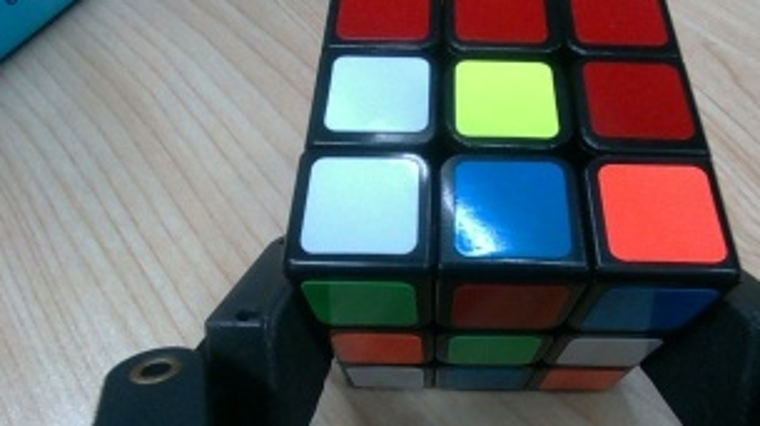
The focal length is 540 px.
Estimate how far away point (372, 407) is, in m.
0.11
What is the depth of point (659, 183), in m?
0.06
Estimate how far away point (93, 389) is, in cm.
11.3
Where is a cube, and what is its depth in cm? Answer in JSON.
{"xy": [360, 225], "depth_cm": 6.0}
